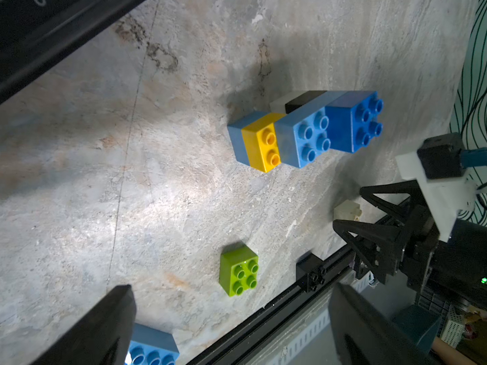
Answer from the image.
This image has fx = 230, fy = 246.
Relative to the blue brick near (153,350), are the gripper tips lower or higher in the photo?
The gripper tips are higher in the photo.
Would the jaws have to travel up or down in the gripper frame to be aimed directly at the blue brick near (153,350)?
In the end effector's frame, the vertical direction toward the blue brick near (153,350) is down.
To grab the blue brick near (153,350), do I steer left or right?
To center on the blue brick near (153,350), the arm must translate left.
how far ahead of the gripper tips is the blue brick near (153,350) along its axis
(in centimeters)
In the pointing direction, the distance still to close between the jaws and the blue brick near (153,350) is 3.4cm.
